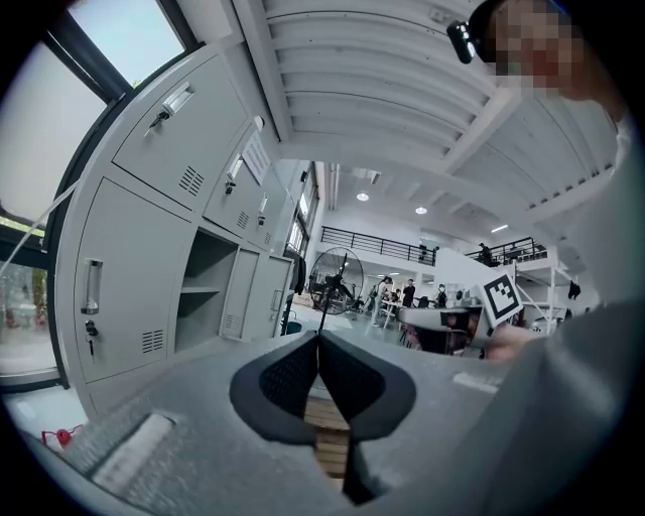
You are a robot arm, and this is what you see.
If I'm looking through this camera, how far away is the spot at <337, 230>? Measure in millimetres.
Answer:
6192 millimetres
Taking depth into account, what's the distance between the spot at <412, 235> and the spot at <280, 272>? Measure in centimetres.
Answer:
693.4 centimetres
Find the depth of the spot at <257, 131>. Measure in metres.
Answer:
0.505 metres
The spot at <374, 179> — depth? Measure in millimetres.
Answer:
4670 millimetres
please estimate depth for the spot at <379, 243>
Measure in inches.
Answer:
240.2 inches
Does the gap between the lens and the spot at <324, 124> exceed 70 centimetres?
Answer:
yep
